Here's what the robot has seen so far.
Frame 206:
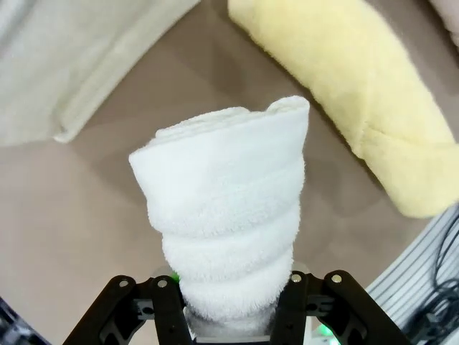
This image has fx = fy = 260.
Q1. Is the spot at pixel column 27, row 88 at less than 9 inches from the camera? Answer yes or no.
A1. yes

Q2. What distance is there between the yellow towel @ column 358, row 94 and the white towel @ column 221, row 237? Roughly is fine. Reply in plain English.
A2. About 5 inches apart.

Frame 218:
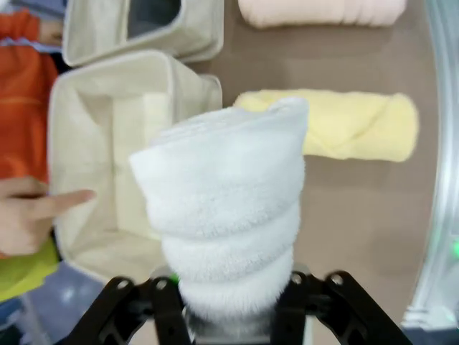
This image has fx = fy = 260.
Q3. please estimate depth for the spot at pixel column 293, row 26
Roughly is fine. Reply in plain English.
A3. Depth: 13 inches.

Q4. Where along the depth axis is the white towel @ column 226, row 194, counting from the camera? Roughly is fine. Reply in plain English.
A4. The camera is 4 inches from the white towel @ column 226, row 194.

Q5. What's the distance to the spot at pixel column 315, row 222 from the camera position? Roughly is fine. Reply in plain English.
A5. Its depth is about 14 inches.

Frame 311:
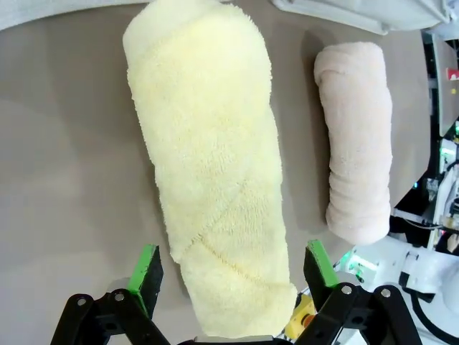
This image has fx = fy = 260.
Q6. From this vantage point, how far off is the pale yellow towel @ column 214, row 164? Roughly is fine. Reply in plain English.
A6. That's 5 inches.

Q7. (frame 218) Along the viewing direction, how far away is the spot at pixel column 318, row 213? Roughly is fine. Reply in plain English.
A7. It's 14 inches away.

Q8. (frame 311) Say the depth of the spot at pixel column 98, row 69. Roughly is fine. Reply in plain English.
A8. About 6 inches.

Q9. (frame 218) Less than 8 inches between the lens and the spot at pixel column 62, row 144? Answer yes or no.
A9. no

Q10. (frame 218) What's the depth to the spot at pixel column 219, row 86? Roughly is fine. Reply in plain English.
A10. Looks like 14 inches.

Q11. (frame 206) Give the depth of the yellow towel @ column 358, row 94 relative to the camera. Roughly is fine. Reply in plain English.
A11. I'd estimate 6 inches.

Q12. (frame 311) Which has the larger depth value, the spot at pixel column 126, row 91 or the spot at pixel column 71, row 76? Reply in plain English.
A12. The spot at pixel column 126, row 91, by depth.

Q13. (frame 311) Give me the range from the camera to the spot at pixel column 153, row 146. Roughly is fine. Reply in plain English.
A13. Approximately 5 inches.

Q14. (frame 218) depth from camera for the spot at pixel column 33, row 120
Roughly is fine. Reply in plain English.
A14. Around 19 inches.

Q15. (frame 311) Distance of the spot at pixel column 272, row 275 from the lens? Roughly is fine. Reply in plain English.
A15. It's about 6 inches away.

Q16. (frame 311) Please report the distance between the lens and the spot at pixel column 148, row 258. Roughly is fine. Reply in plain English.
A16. The camera is 5 inches from the spot at pixel column 148, row 258.

